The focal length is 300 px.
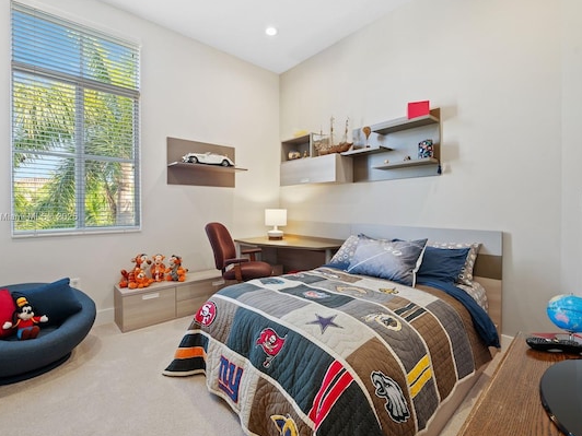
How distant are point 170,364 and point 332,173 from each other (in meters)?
2.51

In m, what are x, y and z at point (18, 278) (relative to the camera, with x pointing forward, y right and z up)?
(2.67, -2.46, -0.54)

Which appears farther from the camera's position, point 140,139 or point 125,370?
point 140,139

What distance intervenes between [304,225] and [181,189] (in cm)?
173

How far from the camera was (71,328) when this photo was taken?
2.18 meters

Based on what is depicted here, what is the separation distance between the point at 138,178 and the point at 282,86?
2603 mm

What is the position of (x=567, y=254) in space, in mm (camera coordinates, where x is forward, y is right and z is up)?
(2270, 2070, -271)

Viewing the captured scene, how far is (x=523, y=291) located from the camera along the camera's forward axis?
98.5 inches

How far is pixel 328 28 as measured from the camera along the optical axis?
3.59 metres

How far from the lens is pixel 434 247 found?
272 centimetres

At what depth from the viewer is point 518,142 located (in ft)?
8.22

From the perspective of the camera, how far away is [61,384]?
6.63 feet

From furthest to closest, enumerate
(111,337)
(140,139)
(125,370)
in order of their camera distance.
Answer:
(140,139) → (111,337) → (125,370)

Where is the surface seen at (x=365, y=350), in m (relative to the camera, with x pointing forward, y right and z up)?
(1.35, 0.33, -0.59)

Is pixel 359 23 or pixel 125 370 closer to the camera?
pixel 125 370

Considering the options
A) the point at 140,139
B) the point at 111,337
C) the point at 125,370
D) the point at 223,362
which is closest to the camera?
the point at 223,362

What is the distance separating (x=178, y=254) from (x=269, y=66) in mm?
3004

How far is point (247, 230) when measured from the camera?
14.3ft

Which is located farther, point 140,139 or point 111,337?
point 140,139

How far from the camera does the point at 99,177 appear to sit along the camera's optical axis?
3.15 metres

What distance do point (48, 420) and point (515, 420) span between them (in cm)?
224

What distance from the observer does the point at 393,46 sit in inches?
130

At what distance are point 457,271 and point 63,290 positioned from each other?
3219 millimetres
